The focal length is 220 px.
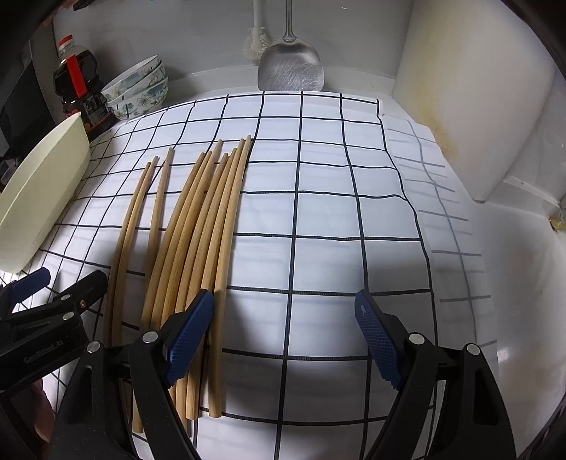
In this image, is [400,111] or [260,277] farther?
[400,111]

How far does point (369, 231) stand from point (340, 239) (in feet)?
0.08

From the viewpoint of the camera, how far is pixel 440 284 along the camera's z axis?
12.4 centimetres

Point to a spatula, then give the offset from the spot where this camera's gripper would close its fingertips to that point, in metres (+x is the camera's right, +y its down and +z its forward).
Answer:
(290,67), offset (0.007, -0.268, 0.094)

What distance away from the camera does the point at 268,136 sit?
211 mm

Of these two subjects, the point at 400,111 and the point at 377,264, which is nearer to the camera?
the point at 377,264

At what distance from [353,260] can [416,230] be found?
60 mm

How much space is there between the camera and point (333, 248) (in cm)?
14.1

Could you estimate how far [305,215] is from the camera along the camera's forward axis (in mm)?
155

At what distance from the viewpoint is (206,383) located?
0.317 ft

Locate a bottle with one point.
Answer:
[76,88]

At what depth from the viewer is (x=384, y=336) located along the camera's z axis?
0.07 m

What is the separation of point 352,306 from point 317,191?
91 millimetres

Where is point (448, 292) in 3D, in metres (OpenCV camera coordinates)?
(0.118, 0.037, 0.121)

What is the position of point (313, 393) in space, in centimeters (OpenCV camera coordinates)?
(1.5, 8.1, 9.5)

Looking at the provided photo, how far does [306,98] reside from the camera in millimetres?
220

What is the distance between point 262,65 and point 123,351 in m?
0.33

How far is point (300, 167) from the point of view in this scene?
182 millimetres

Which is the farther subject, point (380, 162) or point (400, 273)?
point (380, 162)
